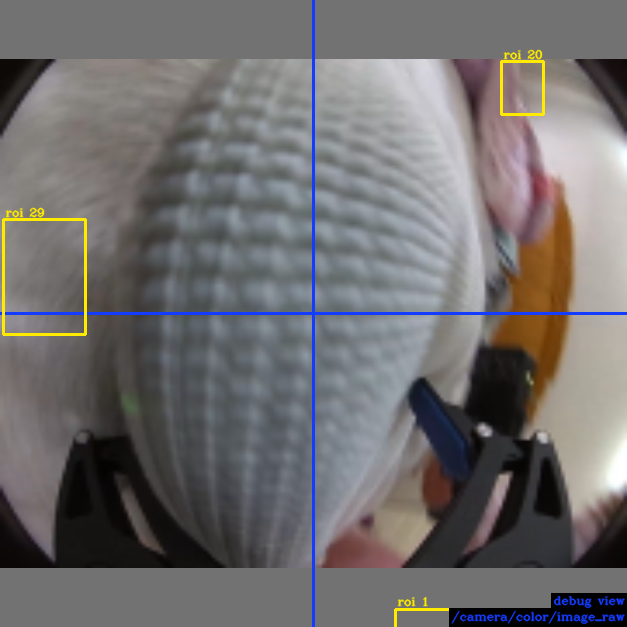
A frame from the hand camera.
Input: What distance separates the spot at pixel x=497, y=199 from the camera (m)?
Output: roughly 0.418 m
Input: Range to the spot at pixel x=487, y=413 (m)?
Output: roughly 0.135 m
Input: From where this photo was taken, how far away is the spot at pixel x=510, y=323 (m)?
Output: roughly 1.089 m
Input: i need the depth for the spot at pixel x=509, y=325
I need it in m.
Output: roughly 1.087 m
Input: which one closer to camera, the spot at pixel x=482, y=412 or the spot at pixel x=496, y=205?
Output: the spot at pixel x=482, y=412
